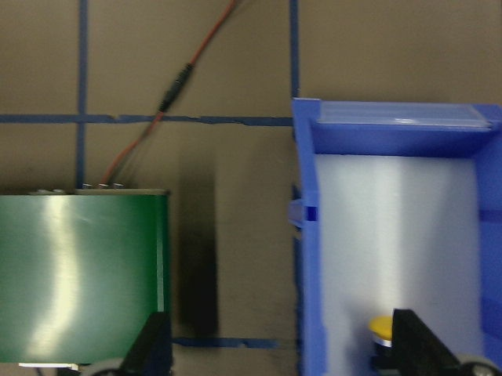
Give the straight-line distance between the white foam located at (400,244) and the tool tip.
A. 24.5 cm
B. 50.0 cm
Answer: A
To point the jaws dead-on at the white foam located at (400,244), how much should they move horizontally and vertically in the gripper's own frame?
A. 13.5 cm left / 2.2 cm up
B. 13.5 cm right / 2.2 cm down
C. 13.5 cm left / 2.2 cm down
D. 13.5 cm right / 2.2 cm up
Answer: B
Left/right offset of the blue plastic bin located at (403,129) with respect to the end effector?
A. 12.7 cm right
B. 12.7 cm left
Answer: A
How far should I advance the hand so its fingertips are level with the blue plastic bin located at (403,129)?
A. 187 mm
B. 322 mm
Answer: A
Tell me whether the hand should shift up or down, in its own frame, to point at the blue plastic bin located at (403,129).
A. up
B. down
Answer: A
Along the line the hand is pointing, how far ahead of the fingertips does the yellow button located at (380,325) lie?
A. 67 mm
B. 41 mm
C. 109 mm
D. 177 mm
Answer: D
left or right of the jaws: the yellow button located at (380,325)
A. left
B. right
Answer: B
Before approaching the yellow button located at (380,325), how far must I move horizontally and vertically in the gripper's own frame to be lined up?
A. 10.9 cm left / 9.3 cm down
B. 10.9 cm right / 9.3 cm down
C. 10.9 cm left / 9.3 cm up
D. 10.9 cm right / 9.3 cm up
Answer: B
